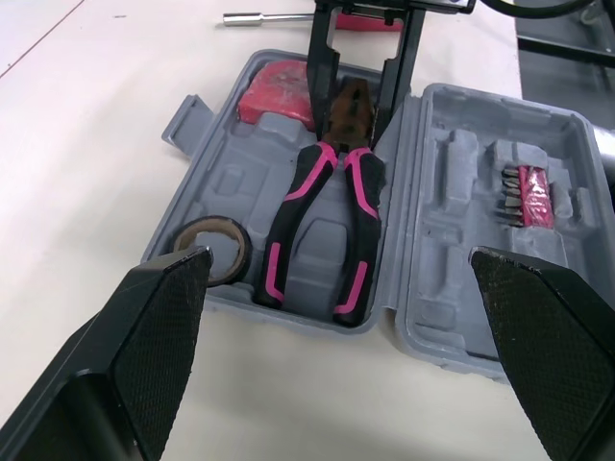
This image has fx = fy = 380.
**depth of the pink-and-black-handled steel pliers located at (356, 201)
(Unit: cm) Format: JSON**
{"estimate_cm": 20.5}

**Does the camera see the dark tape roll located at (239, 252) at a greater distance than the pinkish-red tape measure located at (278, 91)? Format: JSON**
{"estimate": false}

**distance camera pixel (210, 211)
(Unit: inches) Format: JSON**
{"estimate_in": 8.5}

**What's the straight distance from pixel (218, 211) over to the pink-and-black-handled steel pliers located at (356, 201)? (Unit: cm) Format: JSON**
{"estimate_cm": 7.9}

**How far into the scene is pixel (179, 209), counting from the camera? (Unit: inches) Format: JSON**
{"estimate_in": 8.2}

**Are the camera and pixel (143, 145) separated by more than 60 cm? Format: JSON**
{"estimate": false}

